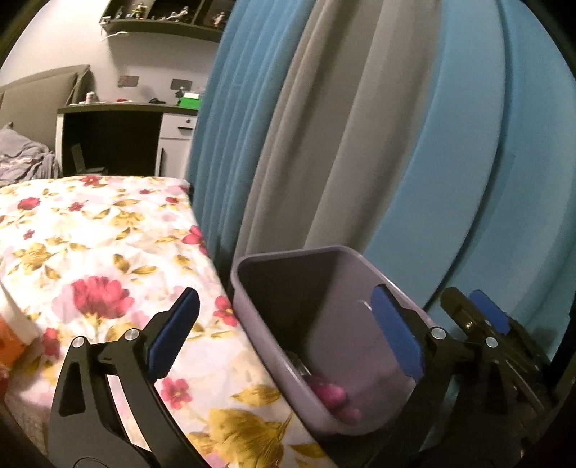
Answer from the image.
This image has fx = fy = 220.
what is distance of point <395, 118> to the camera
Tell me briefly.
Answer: Maybe 27.7 centimetres.
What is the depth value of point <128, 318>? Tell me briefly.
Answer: Close to 17.1 centimetres.
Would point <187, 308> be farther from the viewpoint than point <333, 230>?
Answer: No
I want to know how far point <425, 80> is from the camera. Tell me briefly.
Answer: Its depth is about 23.5 centimetres.
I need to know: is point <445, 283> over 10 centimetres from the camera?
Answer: Yes
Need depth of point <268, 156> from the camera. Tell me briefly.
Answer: 42.6 centimetres.
